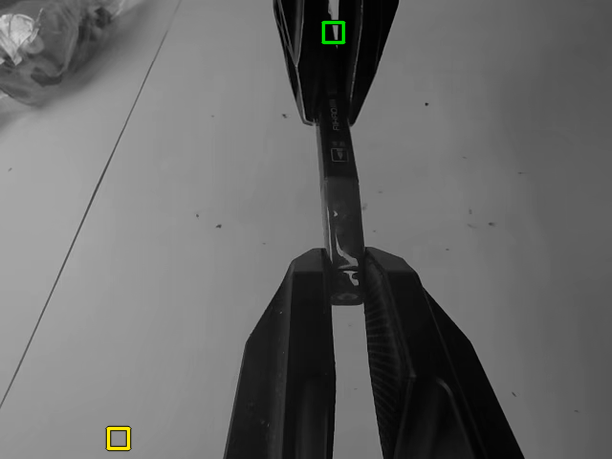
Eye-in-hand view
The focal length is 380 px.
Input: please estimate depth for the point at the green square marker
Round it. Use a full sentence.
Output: Measured from the camera, the point at the green square marker is 0.12 meters away.
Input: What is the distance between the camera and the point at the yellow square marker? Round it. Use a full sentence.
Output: The estimated depth of the point at the yellow square marker from the camera is 0.15 meters.
